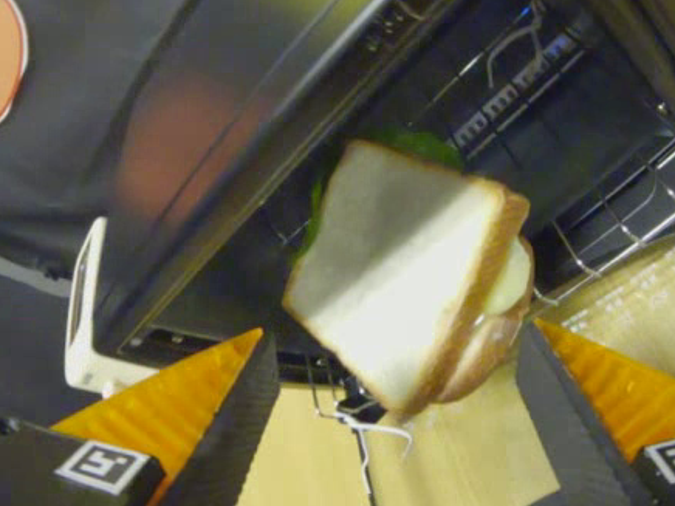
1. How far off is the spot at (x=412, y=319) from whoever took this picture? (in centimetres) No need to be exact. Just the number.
20
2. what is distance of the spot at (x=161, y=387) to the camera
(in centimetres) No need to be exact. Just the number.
12
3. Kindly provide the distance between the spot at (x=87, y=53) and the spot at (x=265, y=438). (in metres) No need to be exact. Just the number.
0.54
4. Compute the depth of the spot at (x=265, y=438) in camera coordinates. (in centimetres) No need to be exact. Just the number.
41
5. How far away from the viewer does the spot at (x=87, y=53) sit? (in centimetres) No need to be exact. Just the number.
52
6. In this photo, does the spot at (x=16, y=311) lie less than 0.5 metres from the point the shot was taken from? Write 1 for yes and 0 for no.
0
